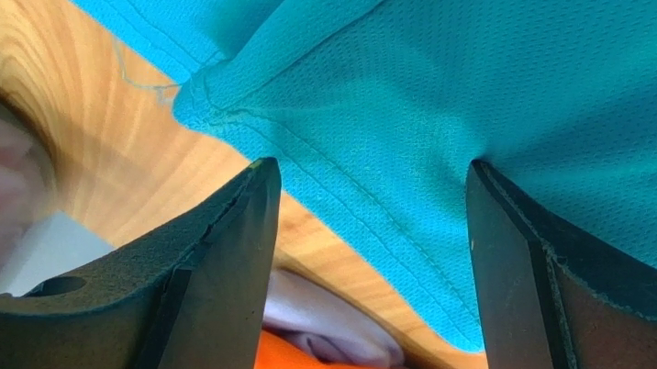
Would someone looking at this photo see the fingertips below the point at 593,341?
no

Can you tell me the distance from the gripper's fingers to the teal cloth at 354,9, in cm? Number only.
4.5

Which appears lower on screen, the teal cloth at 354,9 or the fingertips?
the fingertips

